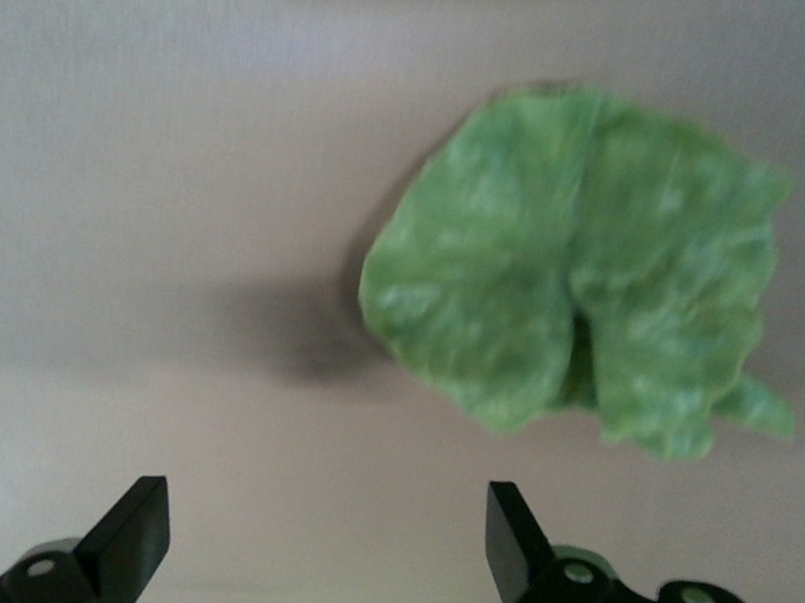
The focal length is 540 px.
Input: Let's figure out how wide the crinkled dark-green lettuce leaf is. (in cm)
Output: 11.2
Input: What's the range from the camera to the crinkled dark-green lettuce leaf? (in cm)
Output: 15.6
